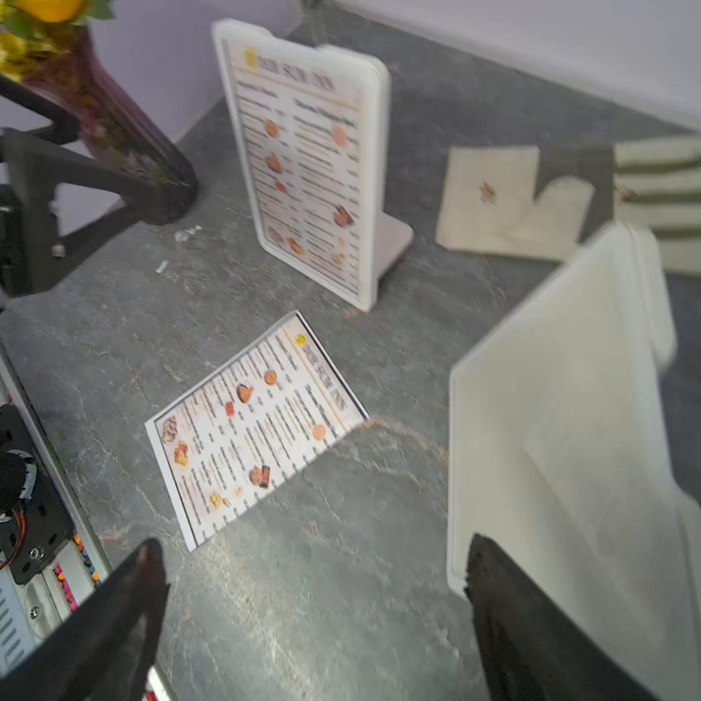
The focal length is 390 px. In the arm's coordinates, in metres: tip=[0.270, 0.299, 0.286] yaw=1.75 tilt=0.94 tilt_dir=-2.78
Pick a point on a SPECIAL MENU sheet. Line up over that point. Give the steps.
SPECIAL MENU sheet: pixel (297, 103)
Going straight down, the gripper lands at: (392, 554)
Offset right in the picture ≈ -0.037 m
Offset up in the picture ≈ 0.290 m
Picture right, in the arm's axes = (cos(yaw), sin(yaw)) = (cos(1.75), sin(1.75)) = (-0.178, 0.984)
Picture up, in the arm's axes = (-sin(yaw), cos(yaw)) = (-0.984, -0.178)
Move = offset right × picture right + offset up × picture up = -0.037 × (-0.178, 0.984) + 0.290 × (-0.984, -0.178) = (-0.279, -0.088) m
Goal = tip + move = (0.270, 0.299) + (-0.279, -0.088) = (-0.009, 0.211) m
Distance to move = √((-0.279)² + (-0.088)²) = 0.293 m
Lined up before moving (within 0.02 m)? 0.293 ≥ 0.02, so no
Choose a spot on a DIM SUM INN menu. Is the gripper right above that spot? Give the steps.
DIM SUM INN menu: pixel (242, 431)
Going straight down, the gripper lands at: (392, 554)
Offset right in the picture ≈ -0.145 m
Offset up in the picture ≈ 0.103 m
Picture right, in the arm's axes = (cos(yaw), sin(yaw)) = (cos(1.75), sin(1.75)) = (-0.178, 0.984)
Picture up, in the arm's axes = (-sin(yaw), cos(yaw)) = (-0.984, -0.178)
Move = offset right × picture right + offset up × picture up = -0.145 × (-0.178, 0.984) + 0.103 × (-0.984, -0.178) = (-0.076, -0.161) m
Goal = tip + move = (0.270, 0.299) + (-0.076, -0.161) = (0.194, 0.138) m
Distance to move = √((-0.076)² + (-0.161)²) = 0.178 m
Lined up (within 0.02 m)? 0.178 ≥ 0.02, so no
